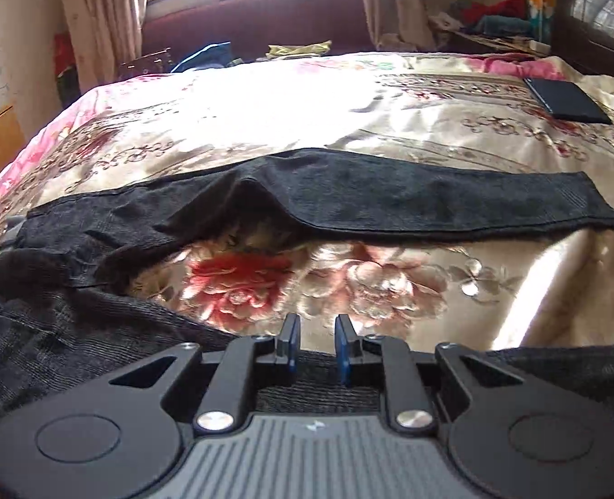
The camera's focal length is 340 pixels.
Comparing pixel (582, 111) and pixel (490, 222), the more distant object is pixel (582, 111).
Of pixel (565, 387) and pixel (162, 26), nearest the camera position is pixel (565, 387).
The 3D distance between pixel (558, 151) and pixel (565, 387) comes to 38 centimeters.
The distance between the lens and pixel (428, 303) is 25 centimeters.
Relative to the camera, pixel (247, 128) sits at a depth of 54 centimeters.
Measured from the camera, pixel (558, 151) is 39 centimeters away.
